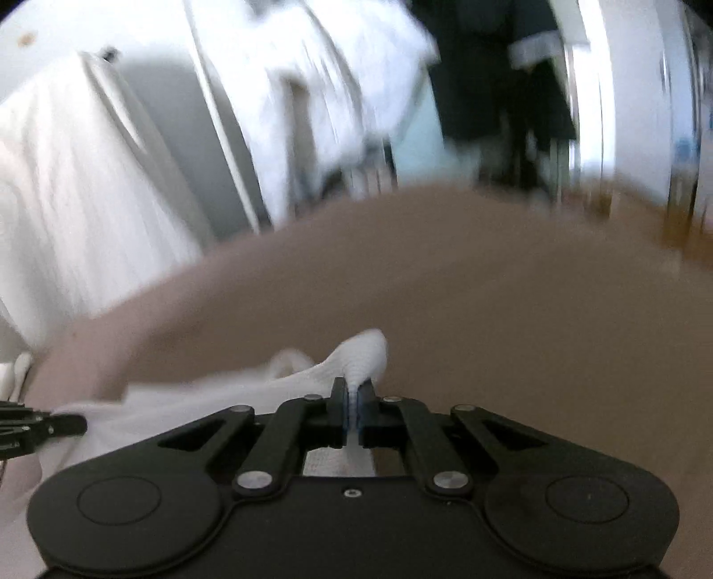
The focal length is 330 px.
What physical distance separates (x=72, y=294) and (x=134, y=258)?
0.558 feet

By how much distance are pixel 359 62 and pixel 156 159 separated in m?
0.548

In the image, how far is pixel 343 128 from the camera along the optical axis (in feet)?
2.580

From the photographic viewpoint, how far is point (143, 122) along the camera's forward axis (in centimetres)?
53.3

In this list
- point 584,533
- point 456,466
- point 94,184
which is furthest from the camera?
point 94,184

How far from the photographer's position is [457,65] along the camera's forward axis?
733 mm

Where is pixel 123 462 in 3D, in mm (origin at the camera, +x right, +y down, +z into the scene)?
(-48, 32, 54)

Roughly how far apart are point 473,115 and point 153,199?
0.876 metres

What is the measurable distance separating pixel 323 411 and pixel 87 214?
2.352 feet

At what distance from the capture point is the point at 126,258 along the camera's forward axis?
1.906ft

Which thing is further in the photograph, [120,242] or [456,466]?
[120,242]

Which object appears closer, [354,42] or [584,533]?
[584,533]

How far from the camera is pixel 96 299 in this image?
1.854 feet

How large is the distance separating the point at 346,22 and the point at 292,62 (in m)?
0.203

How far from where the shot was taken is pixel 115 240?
0.559m

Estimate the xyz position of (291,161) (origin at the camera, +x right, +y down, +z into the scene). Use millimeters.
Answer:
(-143, -365, 752)

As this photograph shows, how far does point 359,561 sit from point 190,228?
72.8cm

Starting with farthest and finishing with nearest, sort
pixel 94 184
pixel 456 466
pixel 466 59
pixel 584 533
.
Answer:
pixel 466 59 > pixel 94 184 > pixel 456 466 > pixel 584 533

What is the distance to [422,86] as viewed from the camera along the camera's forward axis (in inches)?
29.08

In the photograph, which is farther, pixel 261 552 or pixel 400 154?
pixel 400 154

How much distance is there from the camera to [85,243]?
52.7 cm

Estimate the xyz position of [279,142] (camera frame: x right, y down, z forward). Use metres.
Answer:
(-0.167, -0.400, 0.712)

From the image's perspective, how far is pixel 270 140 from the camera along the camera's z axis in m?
0.709
